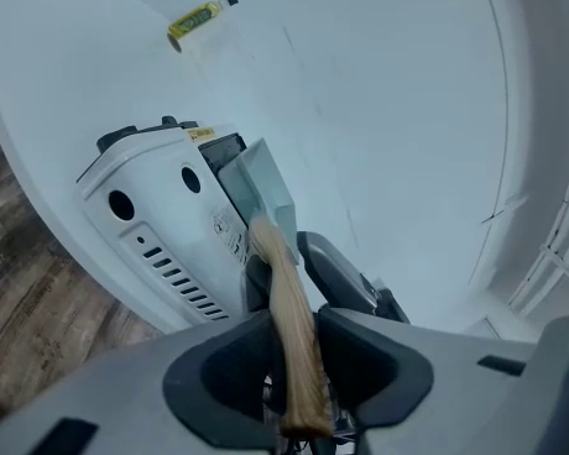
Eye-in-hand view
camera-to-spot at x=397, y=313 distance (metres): 0.158
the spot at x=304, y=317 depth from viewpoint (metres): 0.100
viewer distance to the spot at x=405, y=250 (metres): 0.996
